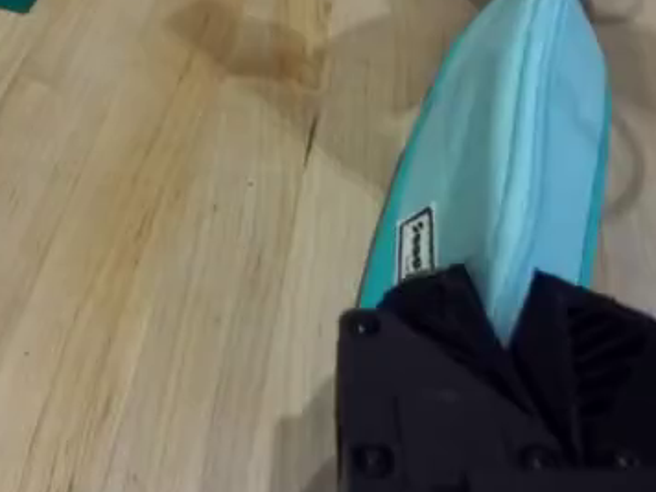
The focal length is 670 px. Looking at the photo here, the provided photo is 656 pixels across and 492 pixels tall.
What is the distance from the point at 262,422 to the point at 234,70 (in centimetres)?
17.3

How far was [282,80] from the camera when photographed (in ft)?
1.07

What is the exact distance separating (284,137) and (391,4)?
0.12m

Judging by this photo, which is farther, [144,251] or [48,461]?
[144,251]

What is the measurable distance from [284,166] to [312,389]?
10.3 cm

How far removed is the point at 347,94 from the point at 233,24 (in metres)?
0.07

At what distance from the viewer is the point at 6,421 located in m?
0.22

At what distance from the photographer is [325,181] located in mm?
295

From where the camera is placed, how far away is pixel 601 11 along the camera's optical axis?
1.281 feet

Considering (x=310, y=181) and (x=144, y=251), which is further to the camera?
(x=310, y=181)

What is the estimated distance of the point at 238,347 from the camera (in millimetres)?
248

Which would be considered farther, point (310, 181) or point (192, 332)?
point (310, 181)

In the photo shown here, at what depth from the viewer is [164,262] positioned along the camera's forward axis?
263 mm

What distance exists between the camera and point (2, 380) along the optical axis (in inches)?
9.05

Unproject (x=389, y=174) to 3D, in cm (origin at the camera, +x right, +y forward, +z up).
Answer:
(2.8, 30.2, 3.2)

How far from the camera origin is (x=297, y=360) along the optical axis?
24.9 centimetres

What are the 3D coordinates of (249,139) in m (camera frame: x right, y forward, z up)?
(-0.035, 0.302, 0.048)
